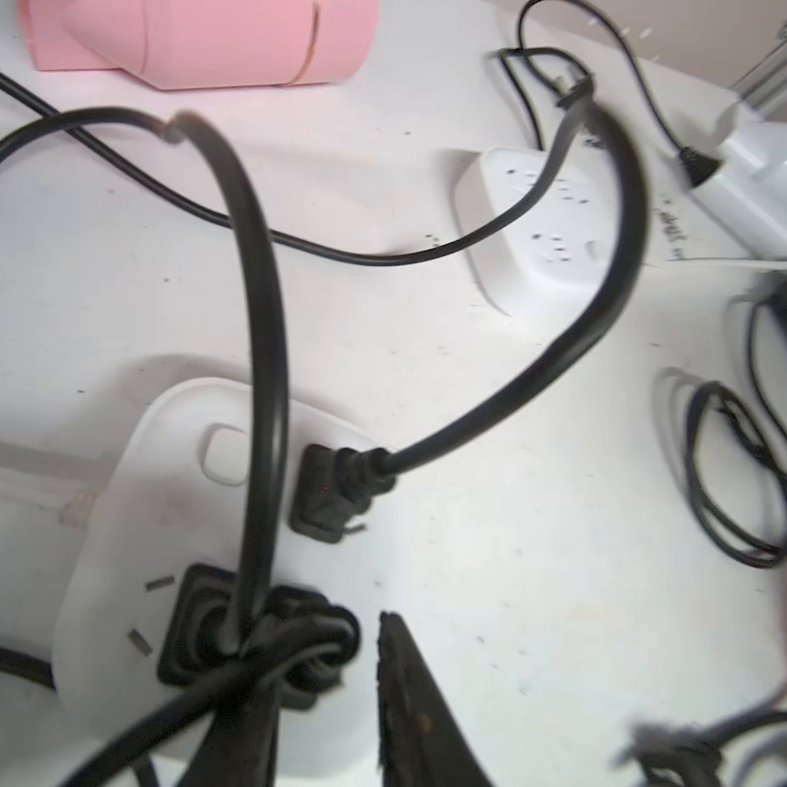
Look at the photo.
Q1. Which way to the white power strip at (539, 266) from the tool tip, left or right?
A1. Right, no doubt.

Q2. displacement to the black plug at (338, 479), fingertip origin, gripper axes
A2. 0.1 in to the right, 0.3 in up and 1.5 in forward from the fingertips.

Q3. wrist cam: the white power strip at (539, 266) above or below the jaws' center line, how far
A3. Move 1.4 in up.

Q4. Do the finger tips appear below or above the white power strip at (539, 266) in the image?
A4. The finger tips appear below the white power strip at (539, 266) in the image.

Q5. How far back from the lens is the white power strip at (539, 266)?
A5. 9.1 in or so.

